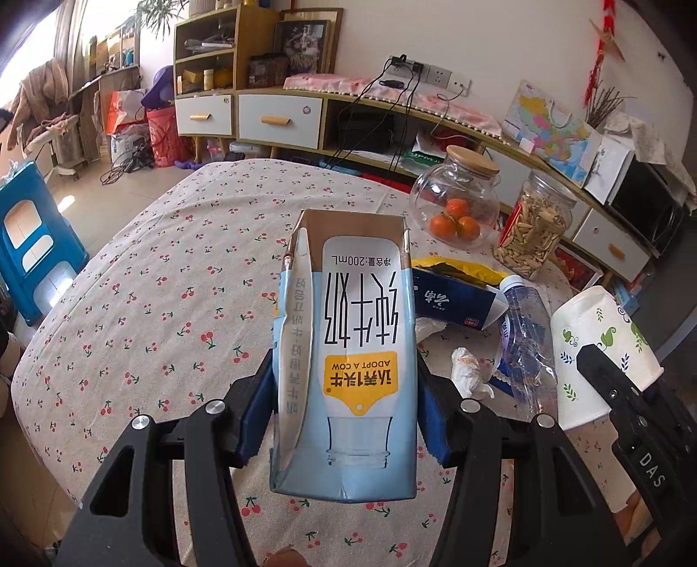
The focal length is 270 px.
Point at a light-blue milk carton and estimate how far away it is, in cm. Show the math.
Location: (349, 349)
Edge pixels: (272, 354), (416, 358)
Size in pixels = √((416 − 272)² + (358 − 354)²) = 144 px
Real size ≈ 5.3 cm
Depth = focal length × real size / size in pixels = 270 × 5.3 / 144 = 9.9 cm
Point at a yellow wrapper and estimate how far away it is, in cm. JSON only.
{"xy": [462, 266], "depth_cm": 28.4}
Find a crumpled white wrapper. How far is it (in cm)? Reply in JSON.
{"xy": [467, 374], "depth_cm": 20.4}
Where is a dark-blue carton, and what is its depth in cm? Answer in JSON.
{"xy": [452, 302], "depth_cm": 23.0}
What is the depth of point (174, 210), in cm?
34.4
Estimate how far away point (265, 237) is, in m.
0.33
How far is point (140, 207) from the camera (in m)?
0.93
